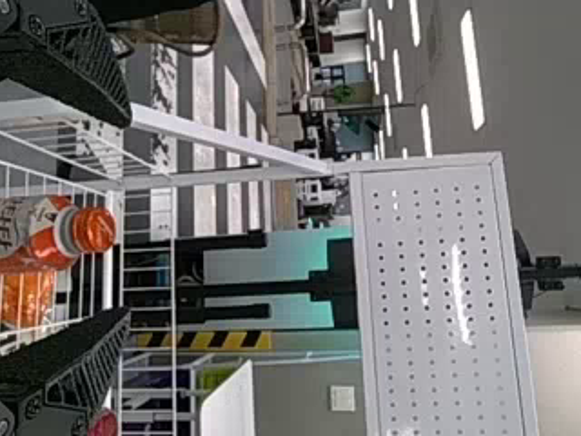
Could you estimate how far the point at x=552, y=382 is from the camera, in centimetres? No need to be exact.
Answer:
192 cm, roughly.
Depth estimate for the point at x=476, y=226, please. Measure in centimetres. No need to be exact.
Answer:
About 48 cm.
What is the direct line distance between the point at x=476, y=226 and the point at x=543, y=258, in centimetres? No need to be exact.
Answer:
They're about 103 cm apart.
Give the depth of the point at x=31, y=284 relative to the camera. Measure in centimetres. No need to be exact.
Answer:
It's 52 cm away.
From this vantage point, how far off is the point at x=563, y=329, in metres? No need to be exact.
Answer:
That's 1.95 m.
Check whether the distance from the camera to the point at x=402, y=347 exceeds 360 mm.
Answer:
yes
